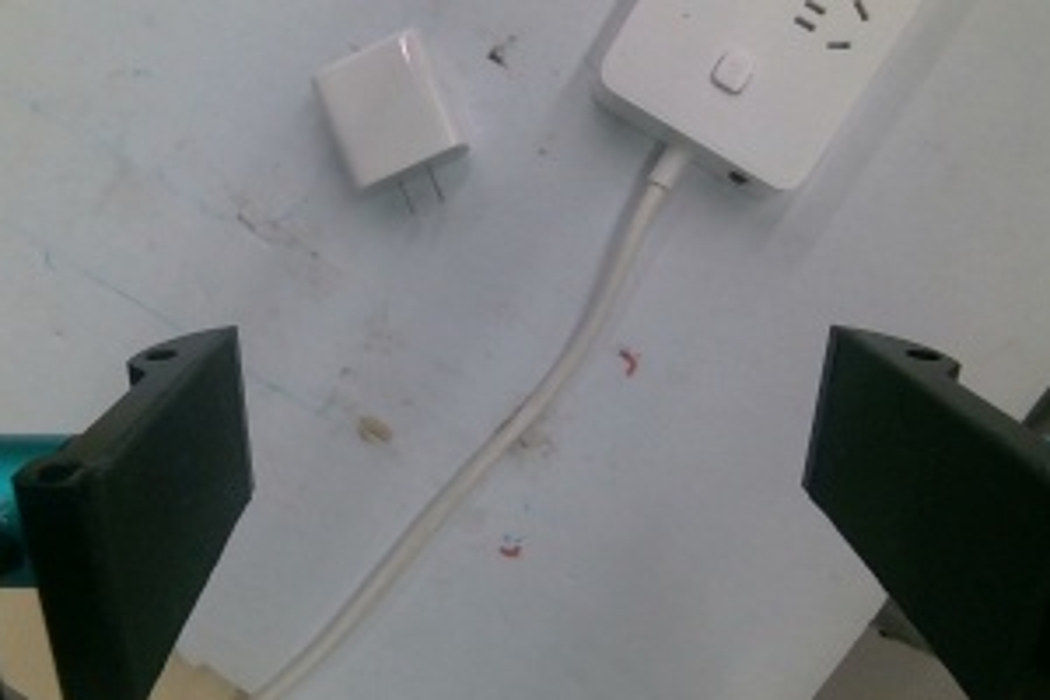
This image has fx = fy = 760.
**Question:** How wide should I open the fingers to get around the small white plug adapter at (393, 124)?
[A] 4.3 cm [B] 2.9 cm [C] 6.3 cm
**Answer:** A

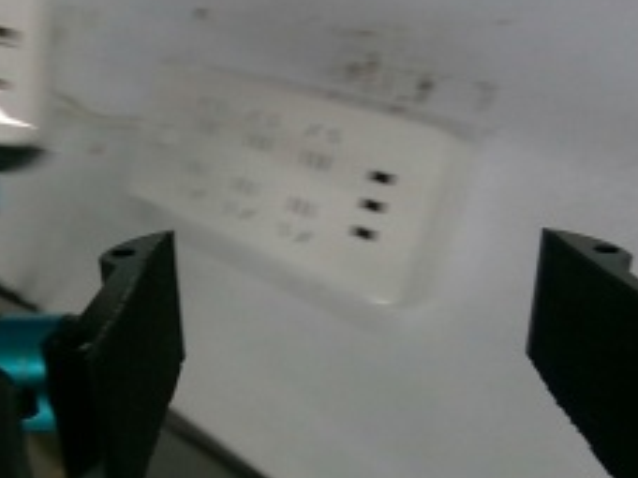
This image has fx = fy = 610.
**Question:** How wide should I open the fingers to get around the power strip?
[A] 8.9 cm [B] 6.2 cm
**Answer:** A

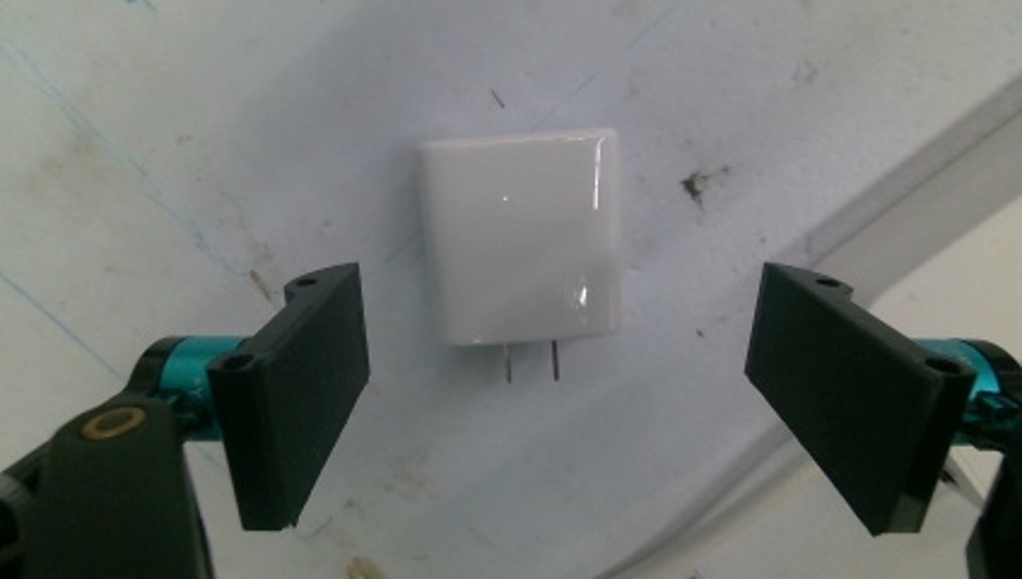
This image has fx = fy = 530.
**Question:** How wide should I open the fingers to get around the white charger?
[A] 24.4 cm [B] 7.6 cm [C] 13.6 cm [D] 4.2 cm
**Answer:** D

